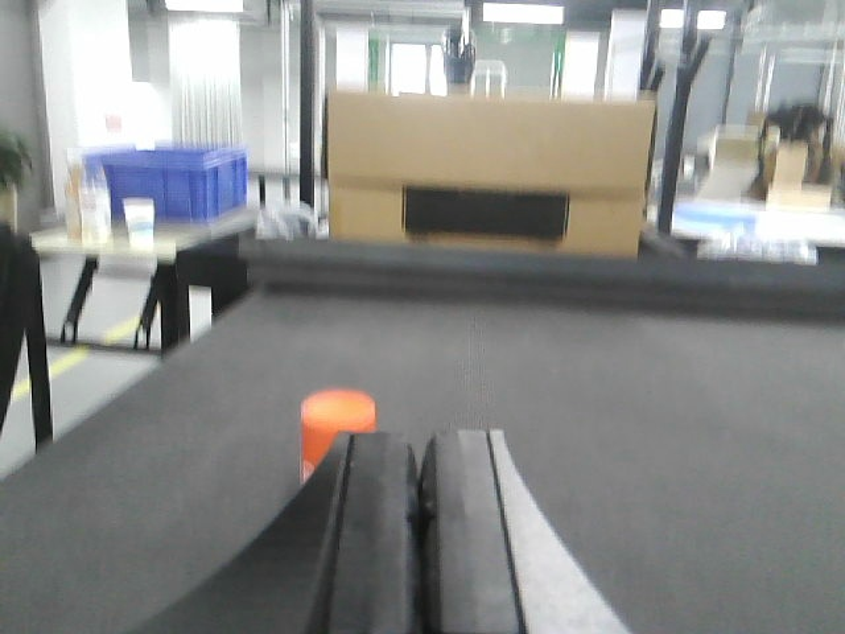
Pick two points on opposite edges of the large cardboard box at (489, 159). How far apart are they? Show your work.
Physical size ≈ 20.0 cm
Opposite edges: (487, 243), (491, 99)
Size in the image = √((491 − 487)² + (243 − 99)²) = 144 px
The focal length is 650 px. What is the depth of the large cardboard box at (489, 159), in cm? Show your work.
Distance from the camera = focal length × physical size / size in the image = 650 × 20.0 / 144 = 90.3 cm
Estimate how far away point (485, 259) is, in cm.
92.5
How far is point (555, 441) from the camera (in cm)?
53.1
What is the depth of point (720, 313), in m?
0.93
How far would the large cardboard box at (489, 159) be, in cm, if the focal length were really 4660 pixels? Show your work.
Distance from the camera = focal length × physical size / size in the image = 4660 × 20.0 / 144 = 647.2 cm
